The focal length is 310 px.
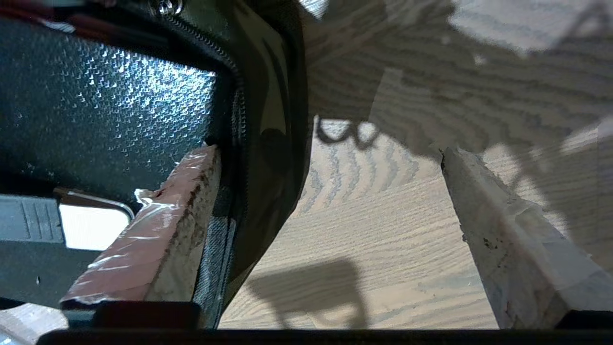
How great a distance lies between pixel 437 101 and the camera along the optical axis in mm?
252

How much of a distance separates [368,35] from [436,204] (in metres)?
0.171

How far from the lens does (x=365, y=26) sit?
9.02 inches

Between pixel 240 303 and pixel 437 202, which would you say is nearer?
pixel 437 202

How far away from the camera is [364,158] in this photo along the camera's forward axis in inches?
11.06

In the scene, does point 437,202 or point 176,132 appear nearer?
point 176,132

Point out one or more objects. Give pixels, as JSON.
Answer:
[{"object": "case", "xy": [96, 124]}]

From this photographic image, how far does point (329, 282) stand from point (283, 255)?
6.7 centimetres

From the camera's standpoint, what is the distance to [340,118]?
264mm

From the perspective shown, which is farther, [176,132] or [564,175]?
[564,175]

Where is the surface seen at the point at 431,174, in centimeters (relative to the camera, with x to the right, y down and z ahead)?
(11.4, 0.0, 28.6)

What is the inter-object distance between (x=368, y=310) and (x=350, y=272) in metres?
0.070

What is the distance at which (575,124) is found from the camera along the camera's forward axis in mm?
256

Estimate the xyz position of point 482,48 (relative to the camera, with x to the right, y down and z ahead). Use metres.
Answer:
(0.134, -0.096, 0.234)

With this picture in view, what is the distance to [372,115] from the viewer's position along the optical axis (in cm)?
26.1

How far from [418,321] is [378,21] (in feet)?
1.160

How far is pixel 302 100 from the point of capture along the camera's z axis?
0.248 metres

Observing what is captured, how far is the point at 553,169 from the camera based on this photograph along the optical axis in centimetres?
27.6
